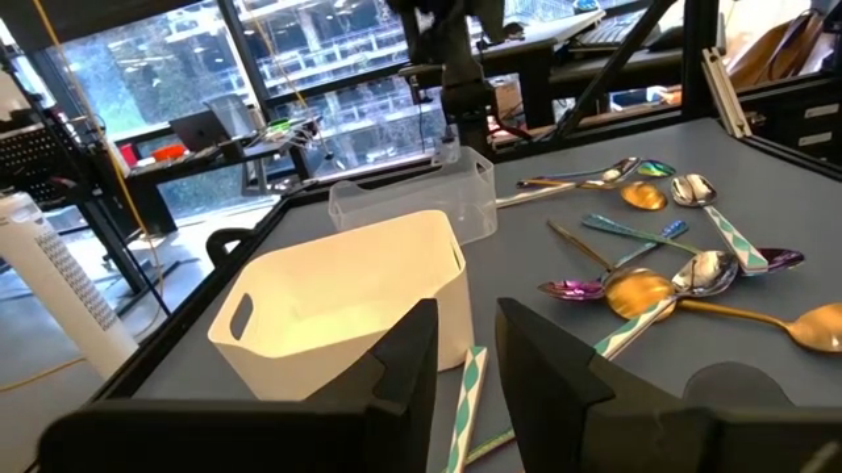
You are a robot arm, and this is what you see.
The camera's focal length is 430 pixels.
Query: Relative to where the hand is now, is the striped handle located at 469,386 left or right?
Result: In the photo, the striped handle located at 469,386 is found to the right of the gripper.
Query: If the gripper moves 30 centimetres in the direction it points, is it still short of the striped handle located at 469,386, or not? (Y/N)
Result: N.
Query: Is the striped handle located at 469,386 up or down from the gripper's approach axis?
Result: In gripper coordinates, pointing straight at the striped handle located at 469,386 requires the gripper to move down.
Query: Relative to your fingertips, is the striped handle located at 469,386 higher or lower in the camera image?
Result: In the camera image, the striped handle located at 469,386 appears lower than the fingertips.
